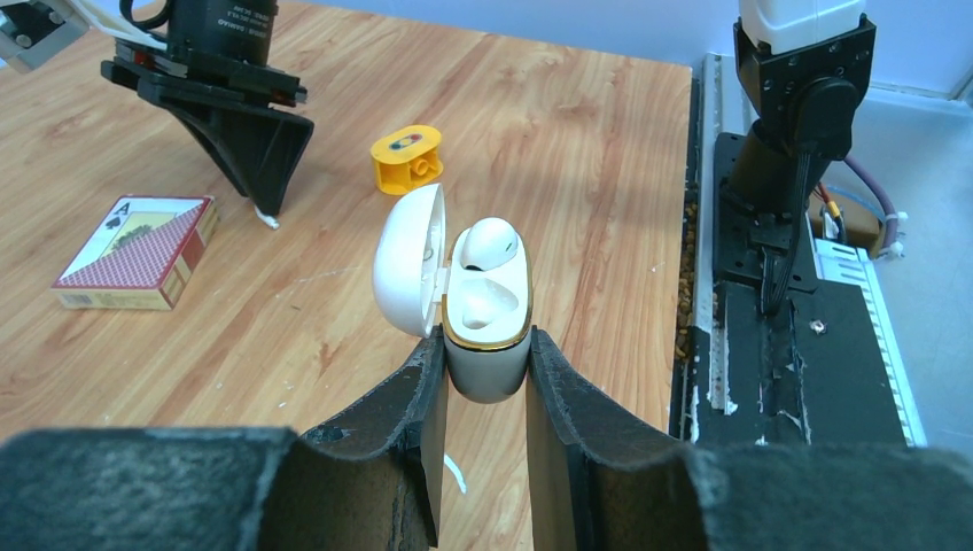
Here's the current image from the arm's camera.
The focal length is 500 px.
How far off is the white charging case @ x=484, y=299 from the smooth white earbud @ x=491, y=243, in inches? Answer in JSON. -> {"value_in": 0.7}
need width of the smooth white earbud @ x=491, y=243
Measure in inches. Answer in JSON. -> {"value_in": 0.6}
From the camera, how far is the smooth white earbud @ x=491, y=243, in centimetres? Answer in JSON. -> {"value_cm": 13.5}
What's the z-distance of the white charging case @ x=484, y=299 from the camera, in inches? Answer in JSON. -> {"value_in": 5.0}
